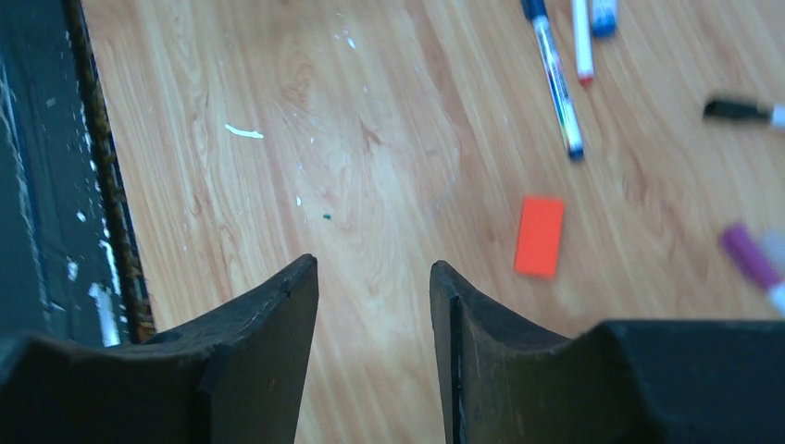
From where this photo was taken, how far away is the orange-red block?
254mm
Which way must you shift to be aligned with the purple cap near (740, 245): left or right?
right
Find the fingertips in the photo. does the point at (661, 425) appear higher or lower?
lower
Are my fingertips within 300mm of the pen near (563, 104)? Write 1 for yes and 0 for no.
1
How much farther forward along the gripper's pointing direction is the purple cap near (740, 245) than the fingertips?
60mm
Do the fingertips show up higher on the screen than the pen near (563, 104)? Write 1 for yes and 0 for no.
0
